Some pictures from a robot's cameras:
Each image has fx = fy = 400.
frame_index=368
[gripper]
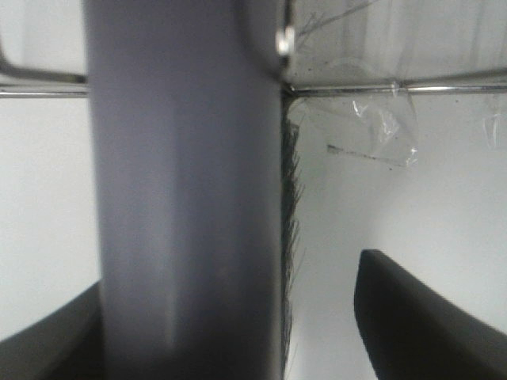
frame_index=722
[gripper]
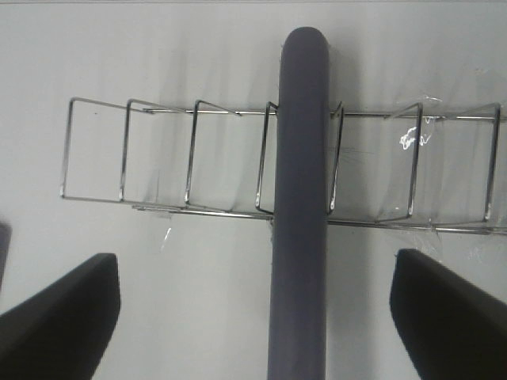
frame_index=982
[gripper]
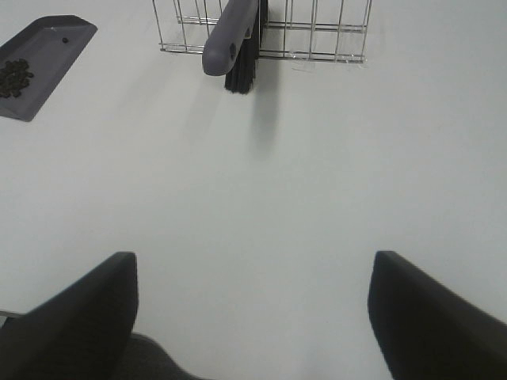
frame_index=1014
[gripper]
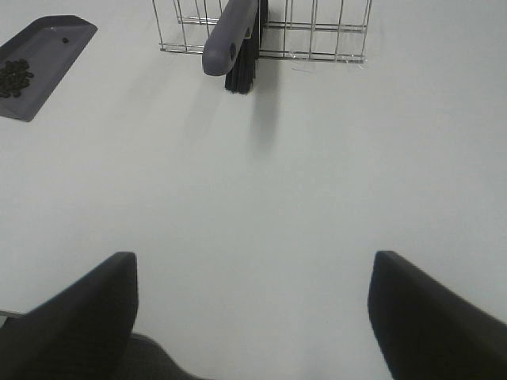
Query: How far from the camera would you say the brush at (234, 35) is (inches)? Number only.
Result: 14.9
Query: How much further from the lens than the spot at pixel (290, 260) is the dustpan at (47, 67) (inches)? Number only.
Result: 7.8
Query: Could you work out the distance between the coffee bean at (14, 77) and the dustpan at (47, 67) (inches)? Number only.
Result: 1.8
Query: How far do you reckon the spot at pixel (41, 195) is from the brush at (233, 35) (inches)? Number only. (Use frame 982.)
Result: 10.5
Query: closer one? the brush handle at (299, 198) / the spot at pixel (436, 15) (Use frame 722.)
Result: brush handle at (299, 198)
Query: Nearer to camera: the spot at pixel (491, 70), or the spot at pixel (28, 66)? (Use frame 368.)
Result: spot at pixel (491, 70)
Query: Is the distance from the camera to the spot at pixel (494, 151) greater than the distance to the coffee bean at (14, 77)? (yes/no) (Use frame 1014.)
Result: No
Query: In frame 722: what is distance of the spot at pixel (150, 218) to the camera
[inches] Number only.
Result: 12.6
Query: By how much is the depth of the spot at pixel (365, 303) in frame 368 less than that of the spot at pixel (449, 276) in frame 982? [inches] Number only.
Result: 10.1
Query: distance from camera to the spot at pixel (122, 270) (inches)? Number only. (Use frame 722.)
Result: 12.7
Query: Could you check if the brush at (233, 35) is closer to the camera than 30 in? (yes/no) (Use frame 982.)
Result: Yes
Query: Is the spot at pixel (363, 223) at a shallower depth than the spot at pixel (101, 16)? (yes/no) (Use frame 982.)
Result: Yes
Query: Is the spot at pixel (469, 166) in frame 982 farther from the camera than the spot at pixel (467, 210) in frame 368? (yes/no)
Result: Yes
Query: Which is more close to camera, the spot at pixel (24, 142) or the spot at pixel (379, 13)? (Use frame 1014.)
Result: spot at pixel (24, 142)
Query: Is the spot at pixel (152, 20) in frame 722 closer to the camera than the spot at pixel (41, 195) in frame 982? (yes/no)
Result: Yes
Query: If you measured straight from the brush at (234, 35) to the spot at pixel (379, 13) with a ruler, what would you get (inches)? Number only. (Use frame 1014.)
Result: 14.5
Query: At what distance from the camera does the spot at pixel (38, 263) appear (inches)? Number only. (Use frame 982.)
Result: 15.1
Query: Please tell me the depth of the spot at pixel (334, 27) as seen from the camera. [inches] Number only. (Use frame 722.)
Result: 11.9
